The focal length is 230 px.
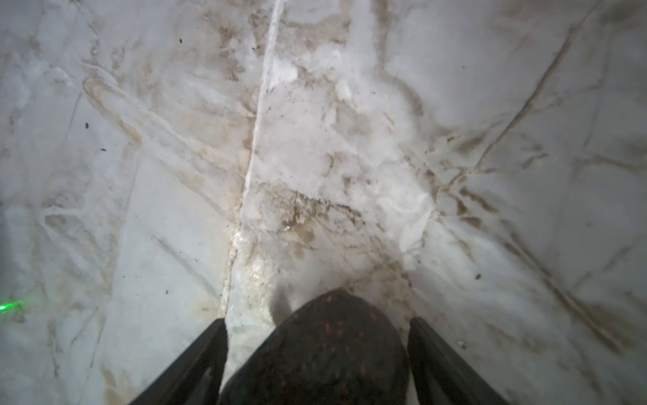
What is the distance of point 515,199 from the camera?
0.321 feet

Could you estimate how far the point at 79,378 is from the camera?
5.54 inches

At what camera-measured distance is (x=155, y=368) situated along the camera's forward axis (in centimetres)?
12.9

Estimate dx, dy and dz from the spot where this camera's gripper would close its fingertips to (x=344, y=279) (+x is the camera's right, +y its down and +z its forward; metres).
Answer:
(0.014, -0.014, 0.016)

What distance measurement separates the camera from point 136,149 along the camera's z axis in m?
0.150

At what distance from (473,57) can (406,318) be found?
11.8 centimetres

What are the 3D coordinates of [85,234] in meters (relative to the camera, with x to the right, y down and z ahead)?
(-0.156, 0.021, 0.152)

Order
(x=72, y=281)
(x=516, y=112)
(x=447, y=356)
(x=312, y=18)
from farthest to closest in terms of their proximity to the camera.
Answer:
(x=72, y=281)
(x=312, y=18)
(x=516, y=112)
(x=447, y=356)

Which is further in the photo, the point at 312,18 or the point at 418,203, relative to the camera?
the point at 312,18

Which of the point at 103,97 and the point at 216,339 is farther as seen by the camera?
the point at 103,97

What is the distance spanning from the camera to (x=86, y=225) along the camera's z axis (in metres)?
0.153

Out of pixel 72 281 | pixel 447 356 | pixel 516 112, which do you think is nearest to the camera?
pixel 447 356

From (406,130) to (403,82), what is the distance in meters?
0.024

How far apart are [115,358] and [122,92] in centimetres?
16.1

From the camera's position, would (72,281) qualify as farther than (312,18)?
Yes

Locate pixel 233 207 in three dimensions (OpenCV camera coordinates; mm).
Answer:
(-48, 4, 129)

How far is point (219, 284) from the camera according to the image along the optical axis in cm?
12.6

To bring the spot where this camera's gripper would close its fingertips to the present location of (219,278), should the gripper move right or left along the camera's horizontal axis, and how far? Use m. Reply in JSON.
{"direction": "left", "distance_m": 0.054}

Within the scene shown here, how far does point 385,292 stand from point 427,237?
1.20 inches

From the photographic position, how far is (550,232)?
0.094m

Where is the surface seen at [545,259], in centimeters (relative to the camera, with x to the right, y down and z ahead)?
(9.3, 2.3, 9.3)

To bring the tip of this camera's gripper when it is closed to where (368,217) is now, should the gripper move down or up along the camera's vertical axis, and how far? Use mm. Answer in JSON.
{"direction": "up", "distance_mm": 42}

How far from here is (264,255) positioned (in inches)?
4.78

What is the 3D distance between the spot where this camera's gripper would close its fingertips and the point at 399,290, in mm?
41

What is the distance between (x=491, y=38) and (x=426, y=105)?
4.0 centimetres

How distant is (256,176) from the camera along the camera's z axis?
0.127 m

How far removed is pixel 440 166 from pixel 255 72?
0.113m
